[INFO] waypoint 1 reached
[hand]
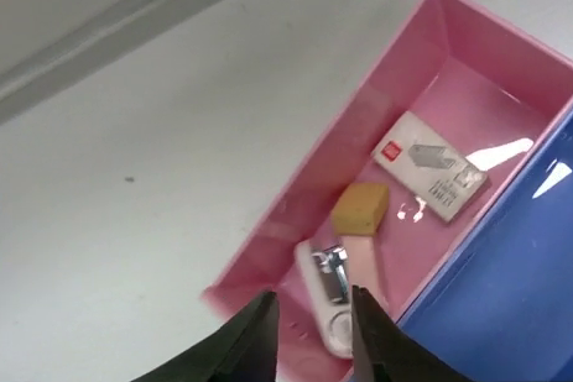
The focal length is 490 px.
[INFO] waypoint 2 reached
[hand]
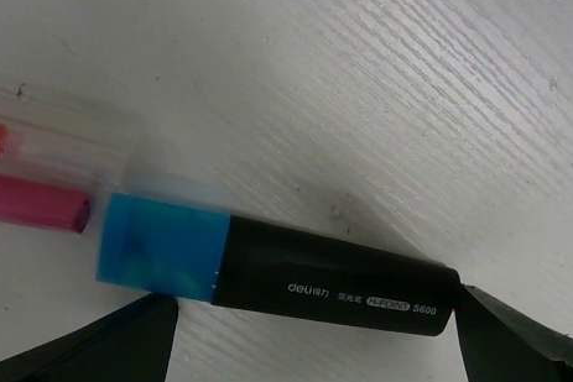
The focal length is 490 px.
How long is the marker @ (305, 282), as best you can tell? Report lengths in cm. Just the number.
10.3
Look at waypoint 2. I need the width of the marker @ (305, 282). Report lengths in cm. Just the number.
2.5
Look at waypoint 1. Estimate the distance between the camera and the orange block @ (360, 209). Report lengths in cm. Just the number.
24.4
